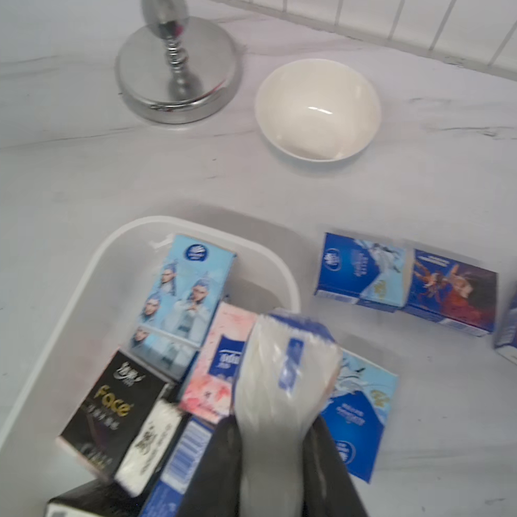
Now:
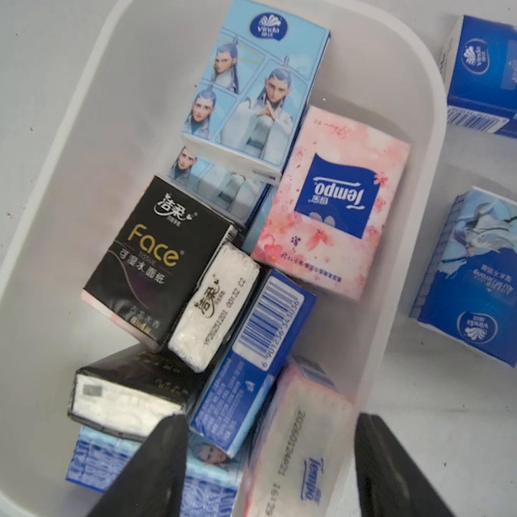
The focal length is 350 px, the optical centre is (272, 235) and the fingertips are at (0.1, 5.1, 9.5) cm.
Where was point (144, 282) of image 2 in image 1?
[103, 429]
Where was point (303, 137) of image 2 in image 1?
[215, 322]
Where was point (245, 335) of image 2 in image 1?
[171, 467]
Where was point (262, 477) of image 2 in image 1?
out of view
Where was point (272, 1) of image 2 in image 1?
[199, 237]
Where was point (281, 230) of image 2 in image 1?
[198, 387]
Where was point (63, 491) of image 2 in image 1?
out of view
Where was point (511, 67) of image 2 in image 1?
[353, 266]
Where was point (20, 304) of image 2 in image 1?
[13, 450]
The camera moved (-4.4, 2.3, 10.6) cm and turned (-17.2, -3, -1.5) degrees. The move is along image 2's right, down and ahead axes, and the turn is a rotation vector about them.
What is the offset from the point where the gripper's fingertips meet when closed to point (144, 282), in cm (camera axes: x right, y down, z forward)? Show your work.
Match in image 1: (103, 429)
Lens distortion: small, but non-square pixels can throw off triangulation
Depth ≈ 16.5 cm
Right of the camera = (x − centre x) × depth / focal length = (144 − 272) × 16.5 / 350 = -6.0 cm
Down from the camera = (y − centre y) × depth / focal length = (282 − 235) × 16.5 / 350 = 2.2 cm
From the fingertips = (right, down, depth) − fingertips = (-6.0, 2.2, 16.5) − (0.1, 5.1, 9.5) = (-6.1, -2.9, 7.0) cm
Between the fingers? no
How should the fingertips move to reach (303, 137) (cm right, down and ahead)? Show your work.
Match in image 1: (215, 322)
Lens distortion: small, but non-square pixels can throw off triangulation
Depth ≈ 16.6 cm
Right of the camera ≈ 1.5 cm
Down from the camera ≈ -4.3 cm
From the fingertips = (right, down, depth) − fingertips = (1.5, -4.3, 16.6) − (0.1, 5.1, 9.5) = (1.4, -9.4, 7.1) cm
Between the fingers? no
